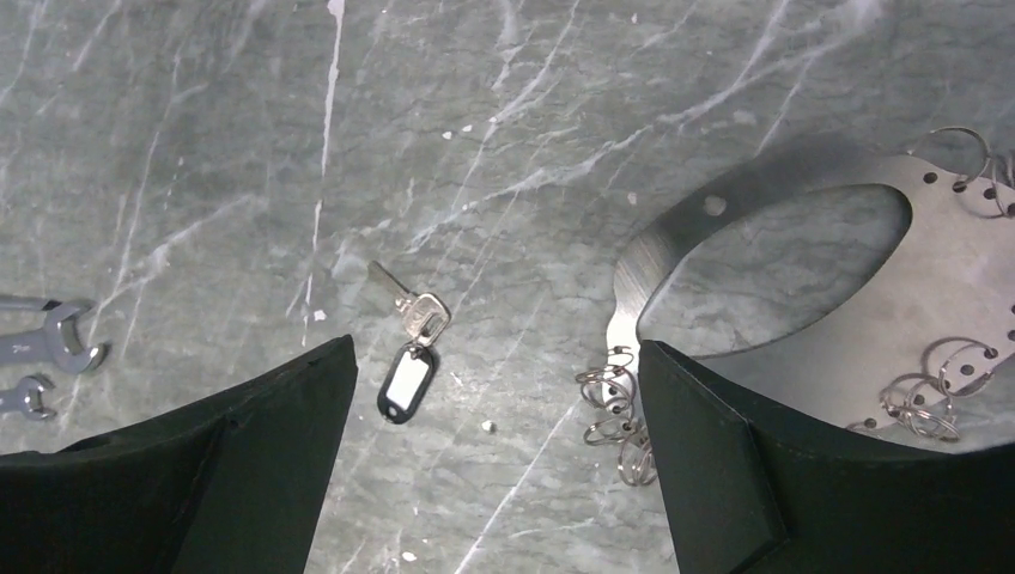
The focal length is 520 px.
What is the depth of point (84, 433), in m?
0.36
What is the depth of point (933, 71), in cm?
18.8
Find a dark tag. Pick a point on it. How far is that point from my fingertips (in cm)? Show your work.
Where the fingertips would meet: pixel (496, 350), depth ≈ 14.9 cm
Dark tag: pixel (413, 365), depth ≈ 26.7 cm
Ahead = object depth - fingertip depth = 26.7 - 14.9 = 11.8 cm
Right of the fingertips ≈ -4.7 cm
Down from the fingertips ≈ 2.3 cm
Distance = sqrt(ahead^2 + right^2 + down^2) = sqrt(11.8^2 + (-4.7)^2 + 2.3^2) = 12.9 cm
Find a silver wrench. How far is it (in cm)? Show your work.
Position in the image: (50, 343)
Edge pixels: (50, 361), (54, 300)
Size in the image = sqrt((54 - 50)^2 + (361 - 300)^2) = 61 px
Real size ≈ 4.3 cm
Distance from the camera = focal length * real size / size in the image = 520 * 4.3 / 61 = 36.7 cm
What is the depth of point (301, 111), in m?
0.27
